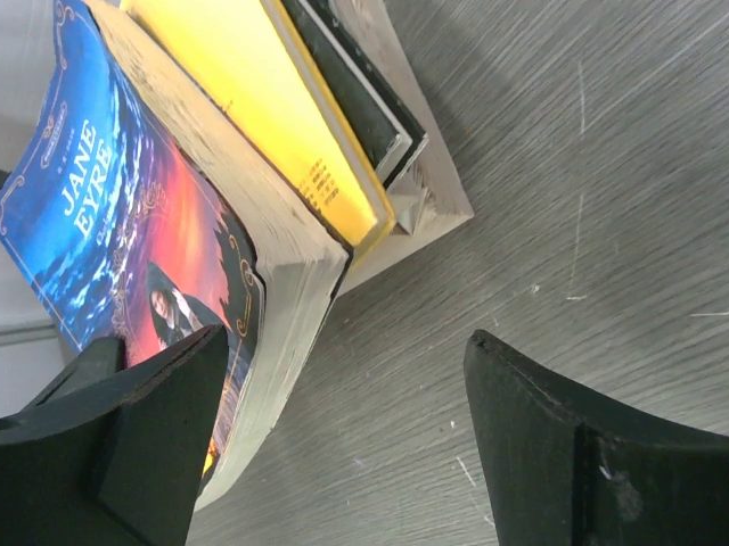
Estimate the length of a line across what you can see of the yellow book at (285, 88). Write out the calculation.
Real span ≈ 3.8 cm
Edges: (241, 130), (314, 62)
Apparent span = √((314 - 241)² + (130 - 62)²) = 100 px
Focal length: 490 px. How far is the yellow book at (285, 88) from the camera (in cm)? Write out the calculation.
Distance = focal length · real span / apparent span = 490 · 3.8 / 100 = 18.6 cm
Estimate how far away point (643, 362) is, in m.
0.190
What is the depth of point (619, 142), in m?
0.189
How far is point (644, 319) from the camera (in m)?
0.189
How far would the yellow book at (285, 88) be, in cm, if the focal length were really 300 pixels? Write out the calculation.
Distance = focal length · real span / apparent span = 300 · 3.8 / 100 = 11.4 cm
